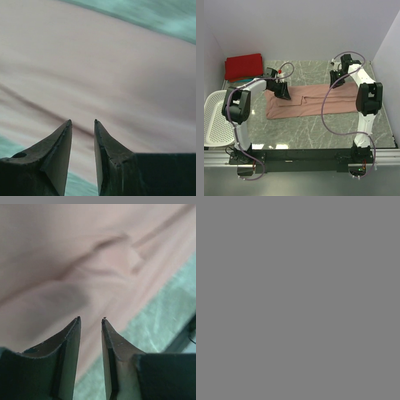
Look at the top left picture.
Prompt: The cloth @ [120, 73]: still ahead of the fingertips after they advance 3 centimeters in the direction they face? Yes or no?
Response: Yes.

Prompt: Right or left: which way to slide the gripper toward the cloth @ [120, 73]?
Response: Right, I think.

